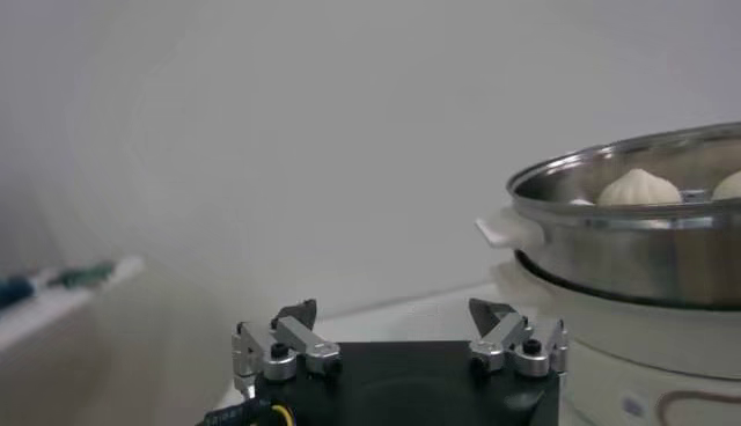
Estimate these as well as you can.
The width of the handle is 48 millimeters.
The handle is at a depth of 337 millimeters.
